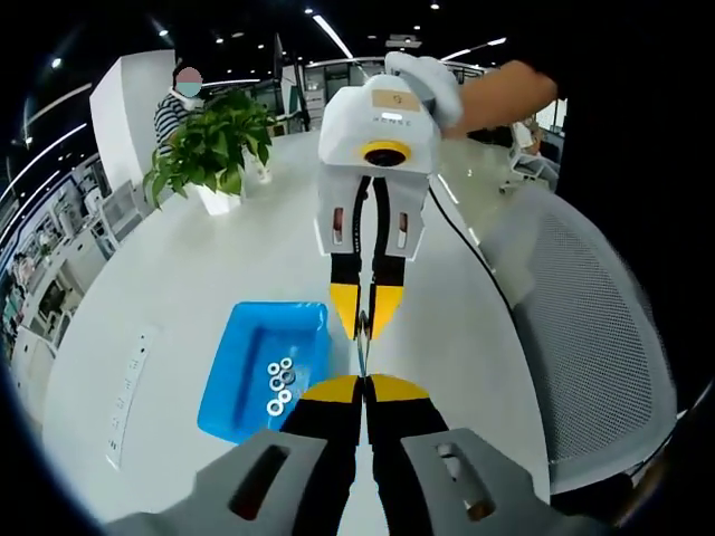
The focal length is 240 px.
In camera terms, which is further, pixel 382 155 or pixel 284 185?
pixel 284 185

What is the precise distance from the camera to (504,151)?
3.821 metres

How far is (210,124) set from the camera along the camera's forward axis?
1.329 feet

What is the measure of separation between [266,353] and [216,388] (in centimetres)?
8.5

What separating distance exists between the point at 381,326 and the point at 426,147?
0.128 meters

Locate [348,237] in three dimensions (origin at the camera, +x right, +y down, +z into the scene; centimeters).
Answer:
(-1.0, -2.3, 16.8)

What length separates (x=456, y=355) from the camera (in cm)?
25.4

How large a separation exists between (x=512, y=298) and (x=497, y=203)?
2.289 meters

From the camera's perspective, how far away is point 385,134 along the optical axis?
104 millimetres

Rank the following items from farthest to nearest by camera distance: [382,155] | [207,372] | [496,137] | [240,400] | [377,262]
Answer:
[496,137] → [207,372] → [240,400] → [377,262] → [382,155]

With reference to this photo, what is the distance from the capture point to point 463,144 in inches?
157.29

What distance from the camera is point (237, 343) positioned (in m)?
0.251

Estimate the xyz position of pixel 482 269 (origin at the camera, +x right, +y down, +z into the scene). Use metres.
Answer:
(0.198, 0.002, 0.356)

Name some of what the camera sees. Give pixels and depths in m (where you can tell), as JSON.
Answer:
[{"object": "tweezers", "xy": [363, 355]}, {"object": "container", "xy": [248, 374], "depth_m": 0.245}]

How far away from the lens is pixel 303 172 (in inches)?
29.63

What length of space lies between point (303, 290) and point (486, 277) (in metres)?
0.290

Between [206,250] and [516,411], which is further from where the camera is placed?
[206,250]

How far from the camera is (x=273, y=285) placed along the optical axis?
1.183 feet
